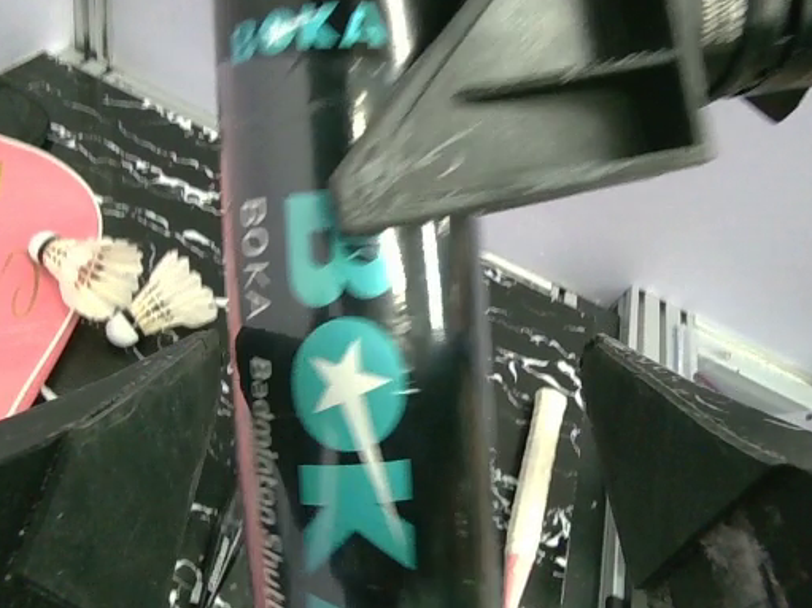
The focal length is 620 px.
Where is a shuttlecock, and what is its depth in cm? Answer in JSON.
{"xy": [99, 272], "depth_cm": 48.1}
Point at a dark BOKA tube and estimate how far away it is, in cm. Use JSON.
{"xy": [361, 348], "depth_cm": 12.7}
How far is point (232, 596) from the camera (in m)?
0.414
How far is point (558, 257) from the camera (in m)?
0.772
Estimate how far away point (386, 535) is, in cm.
12.7
